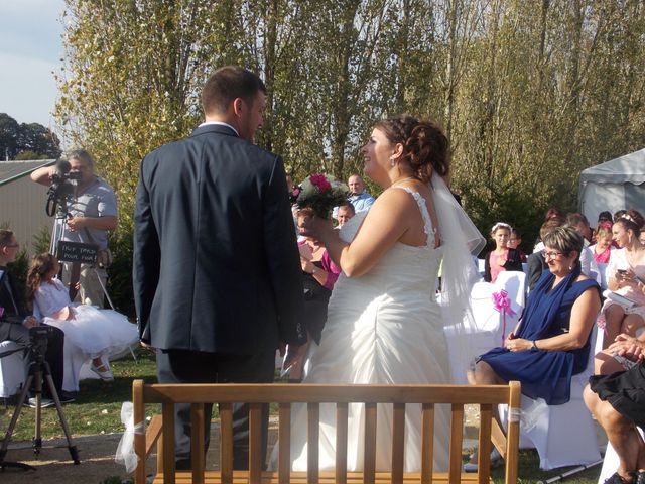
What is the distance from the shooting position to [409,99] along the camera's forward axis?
18.9 m

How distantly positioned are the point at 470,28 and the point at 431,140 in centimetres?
1846

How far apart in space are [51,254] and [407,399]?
628cm

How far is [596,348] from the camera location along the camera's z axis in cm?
611

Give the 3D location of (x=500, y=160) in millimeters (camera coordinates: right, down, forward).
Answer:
(4614, -2104, 21406)

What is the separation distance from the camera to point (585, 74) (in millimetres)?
23328

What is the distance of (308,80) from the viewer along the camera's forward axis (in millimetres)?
17484

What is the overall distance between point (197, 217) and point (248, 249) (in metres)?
0.24

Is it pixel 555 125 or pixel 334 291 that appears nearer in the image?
pixel 334 291

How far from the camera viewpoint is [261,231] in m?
3.23

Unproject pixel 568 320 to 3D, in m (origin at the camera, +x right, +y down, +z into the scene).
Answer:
(1.57, 0.50, 5.27)

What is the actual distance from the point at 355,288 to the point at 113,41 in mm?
11613

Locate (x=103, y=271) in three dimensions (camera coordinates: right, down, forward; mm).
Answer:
(-2374, 322, 8938)

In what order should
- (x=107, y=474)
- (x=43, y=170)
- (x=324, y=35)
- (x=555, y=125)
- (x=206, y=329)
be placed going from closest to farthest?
(x=206, y=329) < (x=107, y=474) < (x=43, y=170) < (x=324, y=35) < (x=555, y=125)

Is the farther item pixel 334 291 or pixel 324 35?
pixel 324 35

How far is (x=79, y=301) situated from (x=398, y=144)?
20.7 feet

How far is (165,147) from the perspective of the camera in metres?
3.37

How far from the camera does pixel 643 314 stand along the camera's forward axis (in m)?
5.82

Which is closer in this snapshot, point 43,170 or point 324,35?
point 43,170

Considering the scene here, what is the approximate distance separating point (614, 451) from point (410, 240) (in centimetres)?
190

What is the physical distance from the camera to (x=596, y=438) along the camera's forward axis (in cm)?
548

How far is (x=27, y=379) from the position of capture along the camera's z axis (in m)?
5.21

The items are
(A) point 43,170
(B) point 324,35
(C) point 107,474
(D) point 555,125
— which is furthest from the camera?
(D) point 555,125
